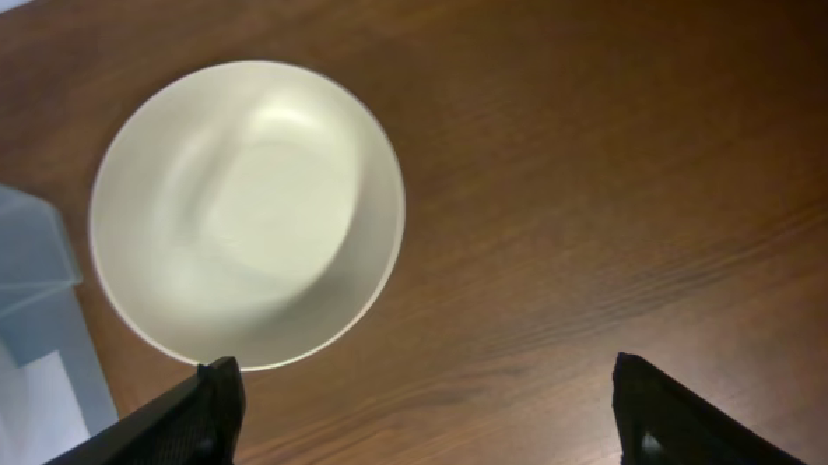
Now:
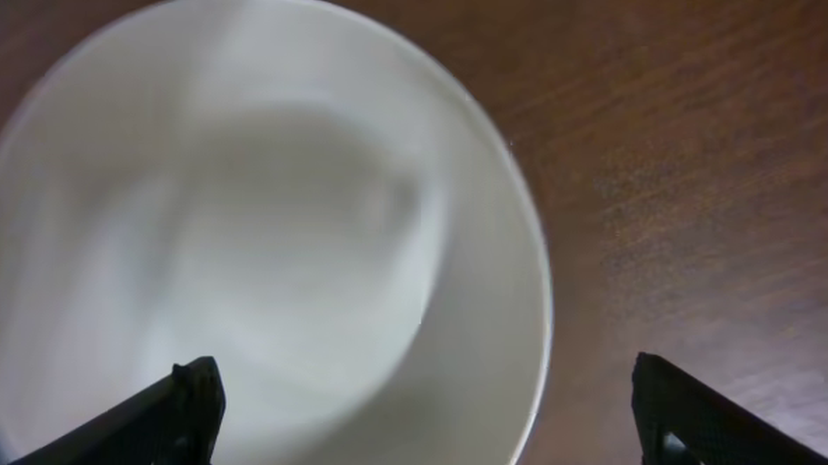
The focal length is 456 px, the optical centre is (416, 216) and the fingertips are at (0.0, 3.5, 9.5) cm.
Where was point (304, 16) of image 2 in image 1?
[305, 78]
